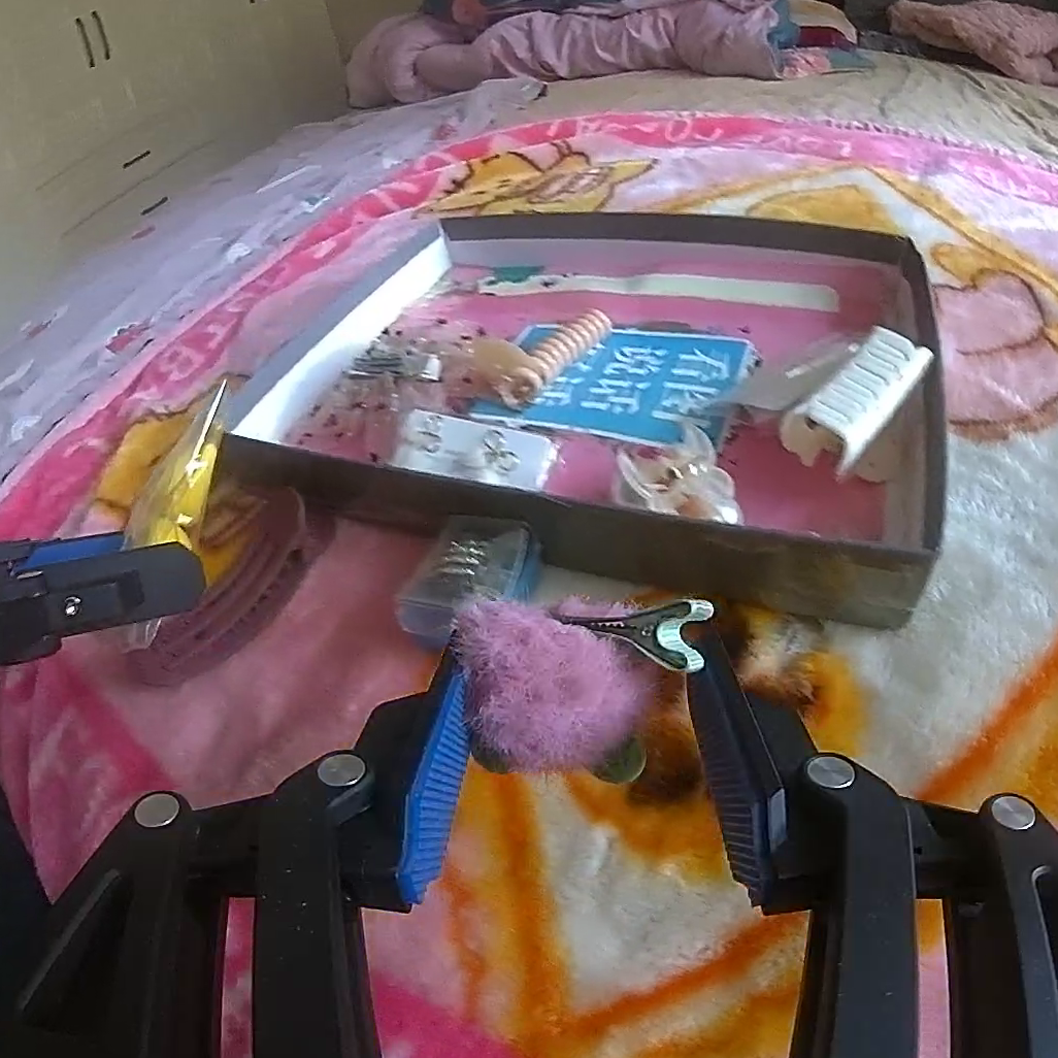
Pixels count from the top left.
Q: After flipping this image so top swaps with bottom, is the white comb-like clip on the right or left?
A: right
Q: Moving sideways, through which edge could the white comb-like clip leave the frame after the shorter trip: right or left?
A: right
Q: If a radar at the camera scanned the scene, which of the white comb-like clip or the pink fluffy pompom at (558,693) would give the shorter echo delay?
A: the pink fluffy pompom
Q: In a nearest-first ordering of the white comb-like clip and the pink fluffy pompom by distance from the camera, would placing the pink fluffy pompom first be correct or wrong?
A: correct
